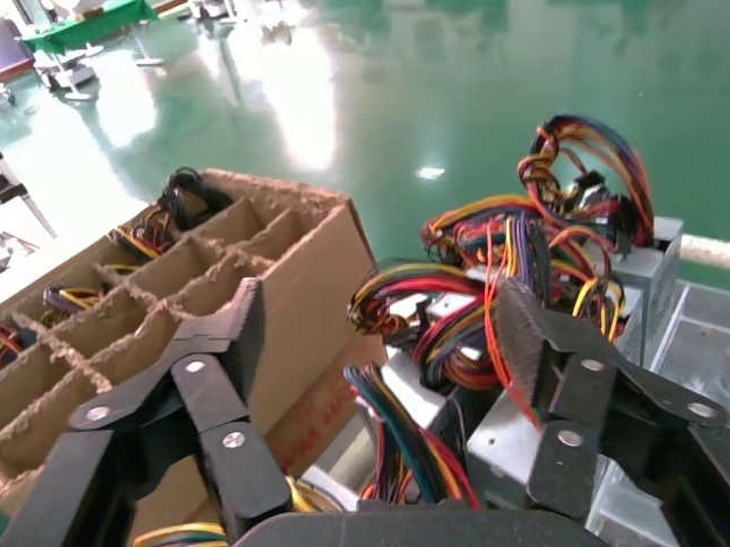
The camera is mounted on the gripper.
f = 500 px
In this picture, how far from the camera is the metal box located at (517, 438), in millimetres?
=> Depth: 324 millimetres.
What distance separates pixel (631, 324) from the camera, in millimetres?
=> It's about 388 millimetres away.
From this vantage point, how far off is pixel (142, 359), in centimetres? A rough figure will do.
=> Depth: 47 centimetres.
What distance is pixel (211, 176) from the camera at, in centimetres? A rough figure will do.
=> The depth is 67 centimetres.
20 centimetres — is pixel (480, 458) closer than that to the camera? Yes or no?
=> no
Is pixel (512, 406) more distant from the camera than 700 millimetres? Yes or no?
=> no
